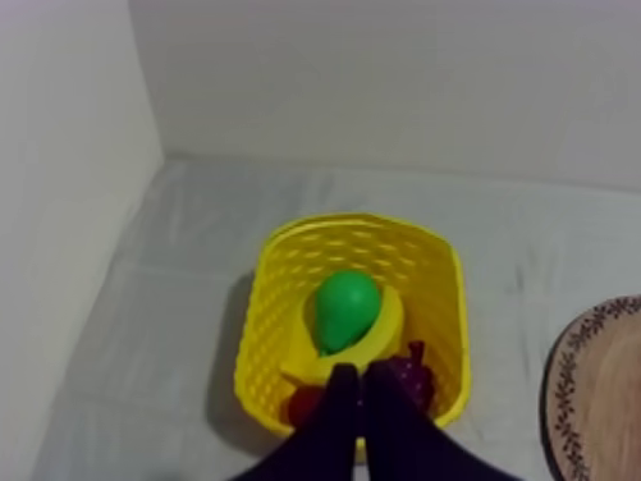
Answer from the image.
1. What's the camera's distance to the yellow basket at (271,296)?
Its depth is about 46cm.
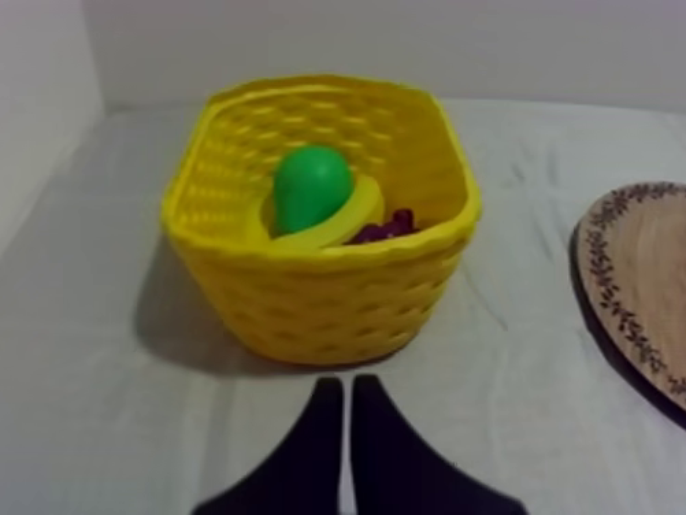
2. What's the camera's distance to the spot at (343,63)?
Its depth is about 62cm.
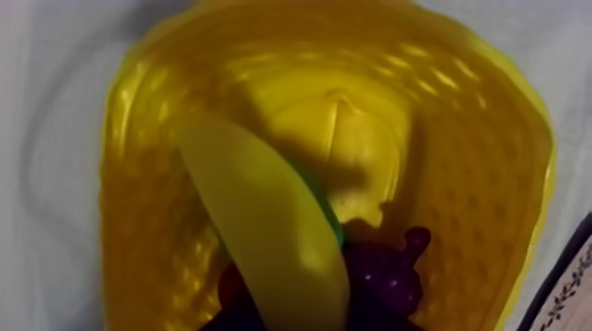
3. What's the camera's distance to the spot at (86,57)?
Its depth is about 24cm.
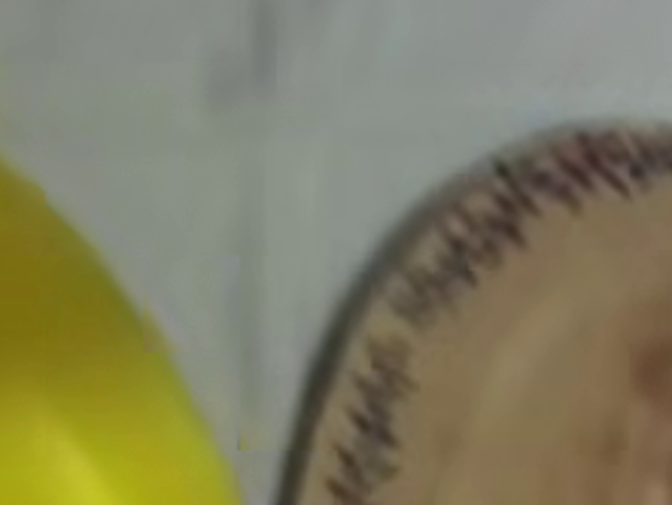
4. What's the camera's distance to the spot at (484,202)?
Its depth is about 46cm.
